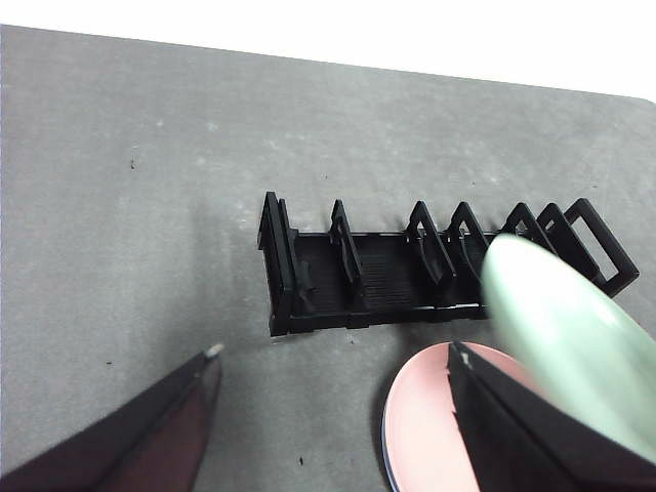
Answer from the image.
Left or right: where is the rack at (x=410, y=267) relative to the jaws? Return JSON.
=> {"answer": "right"}
Camera view: the green plate at (x=574, y=339) left or right of the gripper? Return JSON.
=> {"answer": "right"}
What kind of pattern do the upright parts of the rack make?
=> They make a repeating row of open, loop-like dividers.
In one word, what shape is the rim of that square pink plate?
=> Round
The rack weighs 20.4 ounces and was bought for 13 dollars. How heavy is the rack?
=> The rack weighs 20.4 ounces.
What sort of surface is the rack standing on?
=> A grey tabletop
